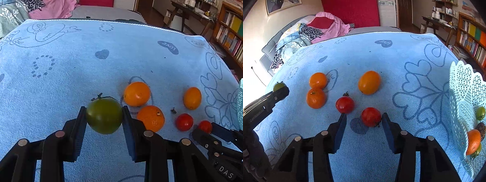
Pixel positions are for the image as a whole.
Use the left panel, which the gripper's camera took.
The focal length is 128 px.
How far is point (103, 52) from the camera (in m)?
0.283
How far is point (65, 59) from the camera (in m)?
0.252
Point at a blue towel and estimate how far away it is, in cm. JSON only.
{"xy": [56, 69], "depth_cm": 22.9}
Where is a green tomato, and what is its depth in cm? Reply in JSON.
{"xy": [104, 117], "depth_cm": 10.1}
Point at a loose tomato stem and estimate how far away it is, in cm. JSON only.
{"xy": [173, 111], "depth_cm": 18.6}
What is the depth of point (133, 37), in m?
0.361
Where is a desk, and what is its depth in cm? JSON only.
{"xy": [190, 11], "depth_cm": 141.5}
